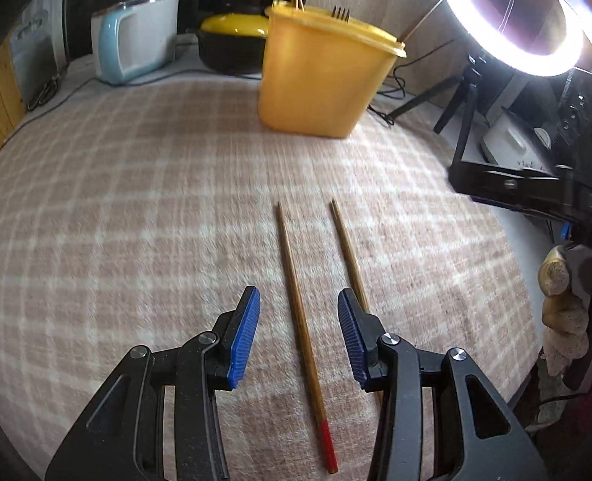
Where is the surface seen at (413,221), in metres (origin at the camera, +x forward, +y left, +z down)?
(0.235, -0.128, -0.020)

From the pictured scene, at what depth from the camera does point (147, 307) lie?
13.5 cm

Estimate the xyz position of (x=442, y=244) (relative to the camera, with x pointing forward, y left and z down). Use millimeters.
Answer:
(232, -167, 6)

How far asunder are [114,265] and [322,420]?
0.615 feet

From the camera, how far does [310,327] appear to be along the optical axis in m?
0.16

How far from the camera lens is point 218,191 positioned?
19.3 cm

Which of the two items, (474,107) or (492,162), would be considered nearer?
(474,107)

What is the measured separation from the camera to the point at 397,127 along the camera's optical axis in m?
0.34

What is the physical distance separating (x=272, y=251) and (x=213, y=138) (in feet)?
0.46

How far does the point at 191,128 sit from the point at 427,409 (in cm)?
36.4

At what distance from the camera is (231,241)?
0.574ft

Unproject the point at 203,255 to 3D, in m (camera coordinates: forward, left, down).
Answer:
(0.164, 0.068, 0.012)

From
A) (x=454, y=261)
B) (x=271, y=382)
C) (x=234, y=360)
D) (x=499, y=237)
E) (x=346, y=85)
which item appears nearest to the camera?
(x=234, y=360)

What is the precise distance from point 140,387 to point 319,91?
0.26 m

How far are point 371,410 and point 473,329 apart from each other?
0.484ft

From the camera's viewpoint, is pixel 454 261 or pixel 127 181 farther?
pixel 454 261

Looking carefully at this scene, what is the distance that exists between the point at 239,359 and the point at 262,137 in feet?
0.74

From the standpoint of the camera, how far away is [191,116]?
0.764ft

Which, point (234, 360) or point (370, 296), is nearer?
point (234, 360)

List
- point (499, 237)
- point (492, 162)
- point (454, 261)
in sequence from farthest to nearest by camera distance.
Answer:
point (492, 162) → point (499, 237) → point (454, 261)

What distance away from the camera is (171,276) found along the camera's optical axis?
150 mm

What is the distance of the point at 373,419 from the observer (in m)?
0.13

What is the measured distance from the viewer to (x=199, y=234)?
6.72 inches
